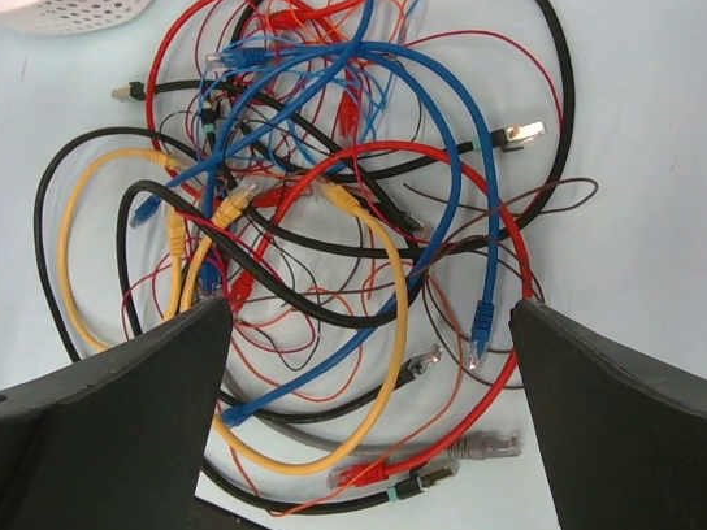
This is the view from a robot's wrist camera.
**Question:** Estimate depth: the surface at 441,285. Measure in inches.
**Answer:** about 12.7 in

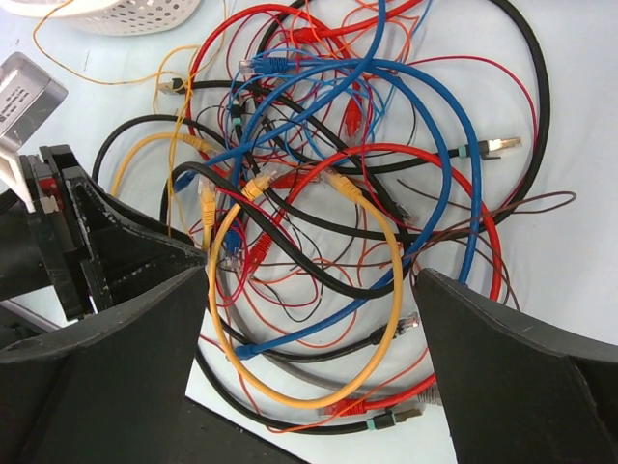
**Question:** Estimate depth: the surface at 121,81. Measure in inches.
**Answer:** about 16.8 in

